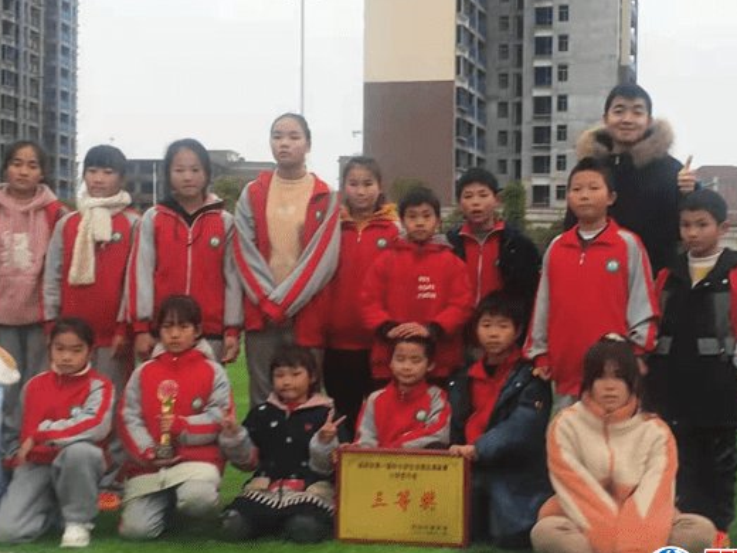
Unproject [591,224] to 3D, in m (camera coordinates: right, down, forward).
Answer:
(0.98, -0.23, 4.41)

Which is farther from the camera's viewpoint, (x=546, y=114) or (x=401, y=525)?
(x=546, y=114)

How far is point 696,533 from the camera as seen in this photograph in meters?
3.89

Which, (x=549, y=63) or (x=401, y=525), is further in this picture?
(x=549, y=63)

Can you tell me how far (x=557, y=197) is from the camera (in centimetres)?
5874

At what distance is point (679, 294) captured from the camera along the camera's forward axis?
4.44 metres

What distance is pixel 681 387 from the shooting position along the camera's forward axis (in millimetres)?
4403

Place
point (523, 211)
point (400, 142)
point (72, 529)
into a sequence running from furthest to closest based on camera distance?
1. point (400, 142)
2. point (523, 211)
3. point (72, 529)

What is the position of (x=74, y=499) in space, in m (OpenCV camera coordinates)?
(-1.29, 0.98, 4.30)

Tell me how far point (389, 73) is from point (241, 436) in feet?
167

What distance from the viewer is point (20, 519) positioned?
428cm

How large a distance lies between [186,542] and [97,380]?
85 centimetres

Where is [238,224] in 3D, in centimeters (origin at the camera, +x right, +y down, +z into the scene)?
(-67, -27, 507)

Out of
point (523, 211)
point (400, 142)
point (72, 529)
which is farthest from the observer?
point (400, 142)

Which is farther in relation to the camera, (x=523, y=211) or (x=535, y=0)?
(x=535, y=0)

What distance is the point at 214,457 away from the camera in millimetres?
4564

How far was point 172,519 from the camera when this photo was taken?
4.65m

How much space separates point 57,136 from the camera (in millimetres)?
71378

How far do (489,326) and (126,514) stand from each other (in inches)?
72.4

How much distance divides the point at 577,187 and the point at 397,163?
51548 millimetres

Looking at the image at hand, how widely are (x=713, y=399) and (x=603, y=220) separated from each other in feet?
2.97

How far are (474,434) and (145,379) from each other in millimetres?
1547

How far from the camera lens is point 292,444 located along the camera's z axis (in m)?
4.62
